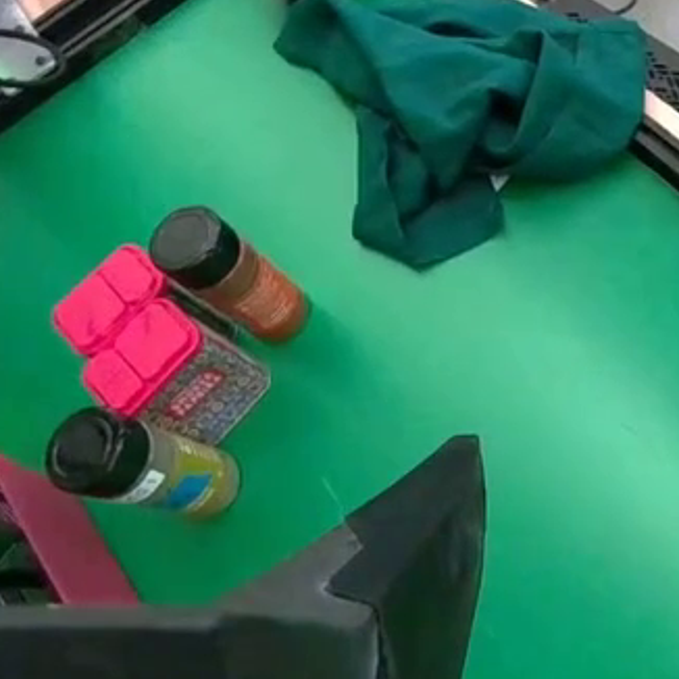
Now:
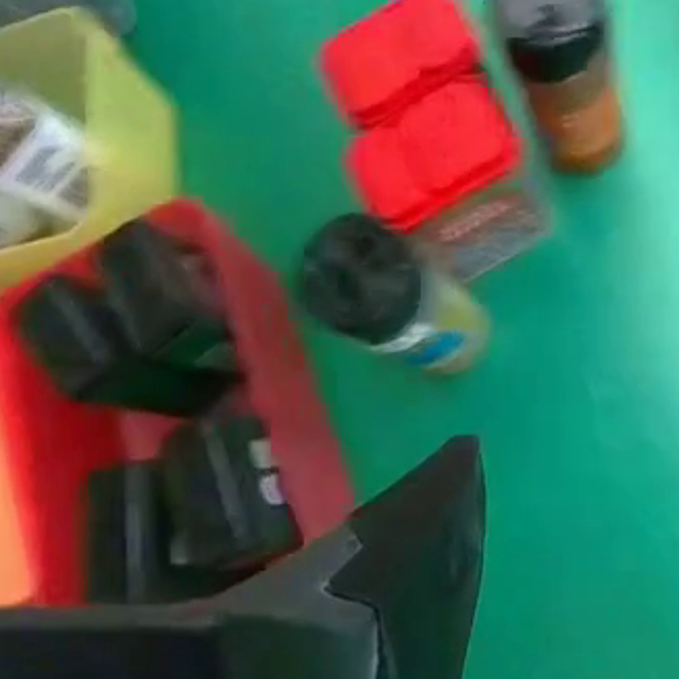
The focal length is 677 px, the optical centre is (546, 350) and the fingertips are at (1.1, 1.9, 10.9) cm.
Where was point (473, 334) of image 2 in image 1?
[220, 474]
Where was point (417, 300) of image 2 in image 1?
[148, 455]
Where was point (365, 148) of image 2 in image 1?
[94, 368]
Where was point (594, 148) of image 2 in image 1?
[279, 319]
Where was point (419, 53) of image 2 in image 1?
[123, 294]
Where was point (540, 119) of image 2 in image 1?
[225, 311]
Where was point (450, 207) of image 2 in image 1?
[165, 387]
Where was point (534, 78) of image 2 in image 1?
[201, 285]
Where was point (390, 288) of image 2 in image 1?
[114, 449]
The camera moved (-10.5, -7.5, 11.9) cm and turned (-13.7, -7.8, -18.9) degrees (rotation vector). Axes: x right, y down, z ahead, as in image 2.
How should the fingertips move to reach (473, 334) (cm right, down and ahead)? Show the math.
In image 1: (220, 474)
Lens distortion: small
Corrected for the turn = (220, 474) rotated by (13.7, 7.8, 18.9) degrees = (330, 219)
Disparity in x = 330 - 473 = -143 px
Pixels from centre = 330 - 546 = -216 px
Depth = (focal length * move right - pixels from centre * move ahead) / disparity = (677 * (-10.5) - (-216) * 11.9) / (-143) = (-7108.5 - (-2570.4)) / (-143) = -4538.1 / (-143) = 31.7 cm
Right of the camera = (x - centre x) * depth / focal length = (473 - 546) * 31.7 / 677 = -3.4 cm
Down from the camera = (y - centre y) * depth / focal length = (334 - 350) * 31.7 / 677 = -0.7 cm
Offset = (right, down, depth) - fingertips = (-3.4, -0.7, 31.7) - (1.1, 1.9, 10.9) = (-4.5, -2.6, 20.8) cm
Would closing now pinch that exact spot? no
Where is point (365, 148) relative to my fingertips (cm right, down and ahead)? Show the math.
In image 1: (94, 368)
Lens distortion: small
Corrected for the turn = (94, 368) rotated by (13.7, 7.8, 18.9) degrees = (242, 81)
Disparity in x = 242 - 365 = -123 px
Pixels from centre = 242 - 546 = -304 px
Depth = (focal length * move right - pixels from centre * move ahead) / disparity = (677 * (-10.5) - (-304) * 11.9) / (-123) = (-7108.5 - (-3617.6)) / (-123) = -3490.9 / (-123) = 28.4 cm
Right of the camera = (x - centre x) * depth / focal length = (365 - 546) * 28.4 / 677 = -7.6 cm
Down from the camera = (y - centre y) * depth / focal length = (148 - 350) * 28.4 / 677 = -8.5 cm
Offset = (right, down, depth) - fingertips = (-7.6, -8.5, 28.4) - (1.1, 1.9, 10.9) = (-8.7, -10.4, 17.5) cm
Would closing now pinch that exact spot? no
